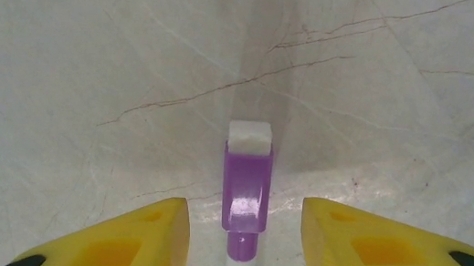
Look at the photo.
the purple cap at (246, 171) in-plane gripper correction: right: 0.0 centimetres, then up: 1.3 centimetres
depth of the purple cap: 9.0 centimetres
